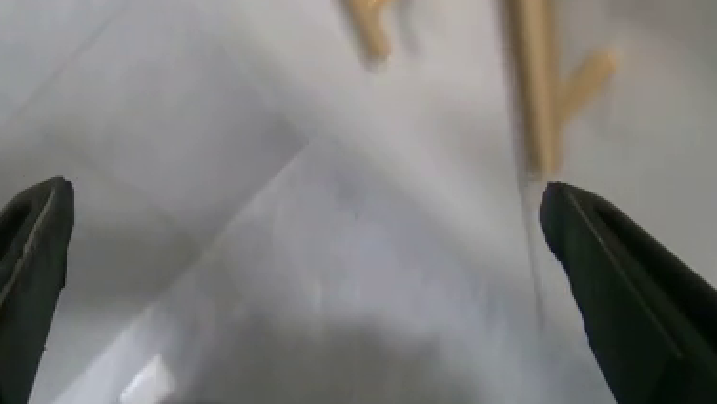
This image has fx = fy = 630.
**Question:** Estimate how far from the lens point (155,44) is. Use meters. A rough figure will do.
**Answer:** 0.61 m

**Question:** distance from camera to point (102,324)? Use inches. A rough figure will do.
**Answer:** 33 in

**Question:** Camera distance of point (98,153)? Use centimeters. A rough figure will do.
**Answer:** 65 cm

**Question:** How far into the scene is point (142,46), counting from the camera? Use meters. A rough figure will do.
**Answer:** 0.61 m

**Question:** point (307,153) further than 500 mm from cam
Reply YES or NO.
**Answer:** YES

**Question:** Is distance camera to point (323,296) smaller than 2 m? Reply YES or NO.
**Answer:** YES

